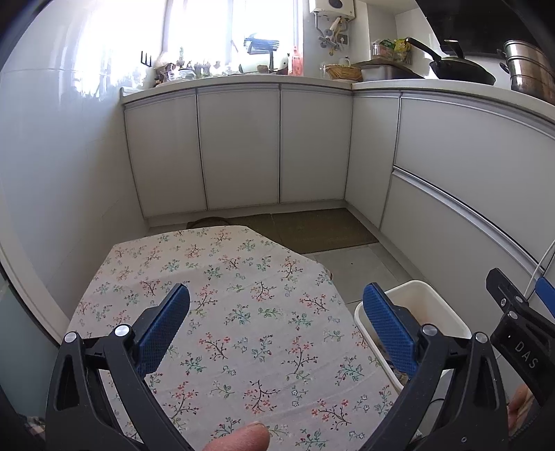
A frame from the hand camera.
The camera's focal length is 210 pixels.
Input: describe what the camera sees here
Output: A kitchen seen from low down, with a floral-covered surface in front, pale cabinets under a counter with cookware on it, a white tub on the floor and black gripper fingers at the bottom.
Input: I'd like the distance from the camera to the white trash bin at (430, 302). Round it. Write numbers in words.
Output: thirty-eight centimetres
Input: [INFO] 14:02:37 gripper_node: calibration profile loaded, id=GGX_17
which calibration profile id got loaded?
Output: GGX_17
Input: What's the length of the vector from the point at (222, 334) to the point at (211, 231)? Round it. Write numbers in words.
Output: thirty-three centimetres
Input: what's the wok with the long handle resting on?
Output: the countertop on the right
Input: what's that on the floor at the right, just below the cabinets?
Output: It's an open white plastic tub or bin.
Input: What's the depth to the point at (323, 204)? Round it. Write numbers in words.
Output: one hundred twenty-eight centimetres
